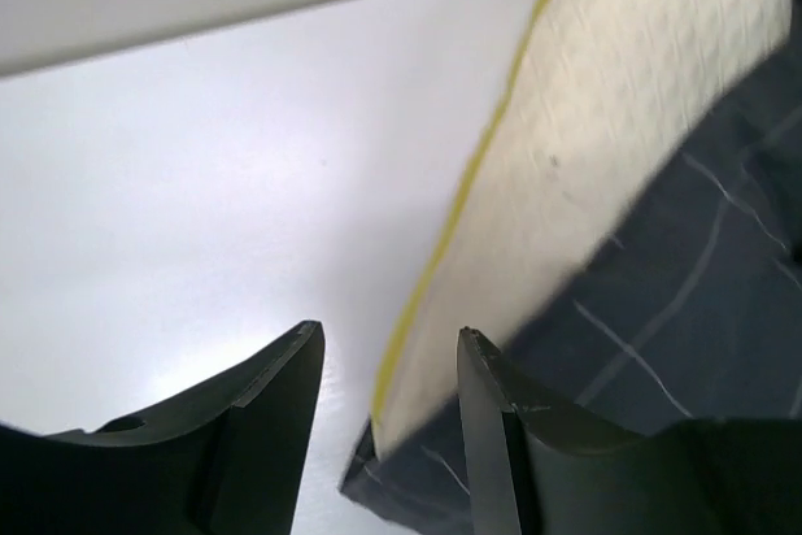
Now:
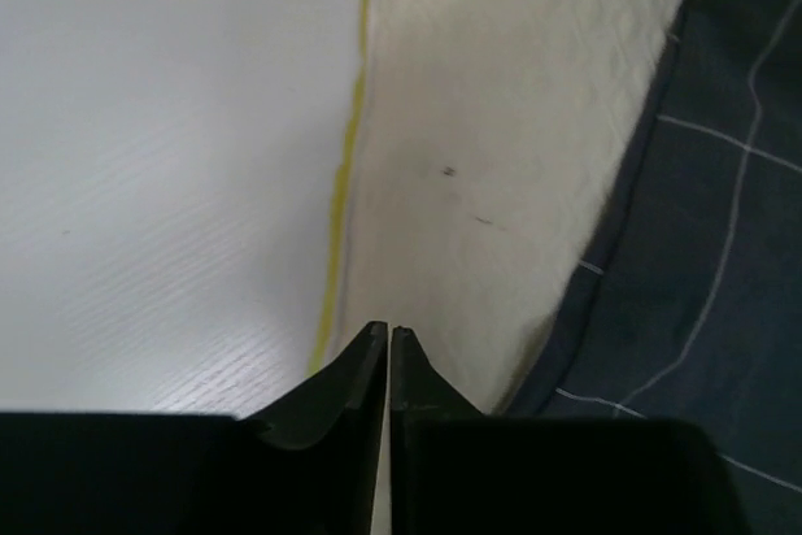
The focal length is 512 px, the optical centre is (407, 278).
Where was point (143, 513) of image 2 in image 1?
on the gripper
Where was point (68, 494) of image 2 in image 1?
on the gripper
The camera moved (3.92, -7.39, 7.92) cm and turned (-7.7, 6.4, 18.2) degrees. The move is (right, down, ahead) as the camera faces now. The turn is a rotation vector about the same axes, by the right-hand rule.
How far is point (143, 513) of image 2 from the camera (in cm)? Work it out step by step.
Match in image 1: it moves with the camera, so can't triangulate
Depth by eye ≈ 3.0 cm
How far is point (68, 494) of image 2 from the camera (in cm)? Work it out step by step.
Match in image 1: it moves with the camera, so can't triangulate
Depth by eye ≈ 3.1 cm
